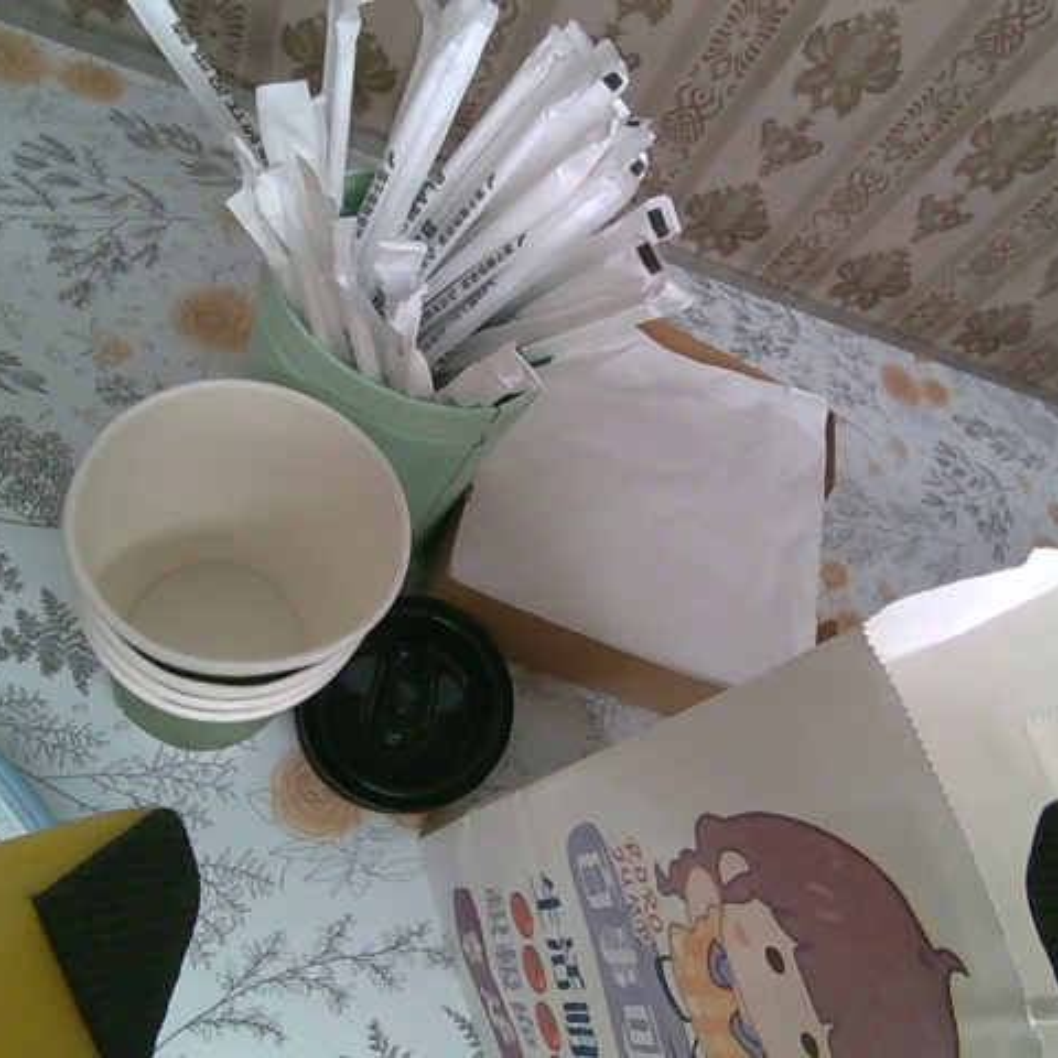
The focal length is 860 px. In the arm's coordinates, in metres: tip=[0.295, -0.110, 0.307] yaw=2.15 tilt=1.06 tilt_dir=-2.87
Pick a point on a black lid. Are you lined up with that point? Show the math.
Black lid: pixel (406, 728)
Where the gripper would land, going straight down: (244, 979)
Gap right in the picture ≈ 0.046 m
Gap up in the picture ≈ 0.096 m
Picture right, in the arm's axes = (cos(yaw), sin(yaw)) = (cos(2.15), sin(2.15)) = (-0.547, 0.837)
Picture up, in the arm's axes = (-sin(yaw), cos(yaw)) = (-0.837, -0.547)
Move = gap right * picture right + gap up * picture up = 0.046 * (-0.547, 0.837) + 0.096 * (-0.837, -0.547) = (-0.106, -0.014) m
Target = tip + move = (0.295, -0.110) + (-0.106, -0.014) = (0.189, -0.124) m
Length of the move = sqrt((-0.106)^2 + (-0.014)^2) = 0.107 m
Lined up (within 0.02 m)? 0.107 >= 0.02, so no
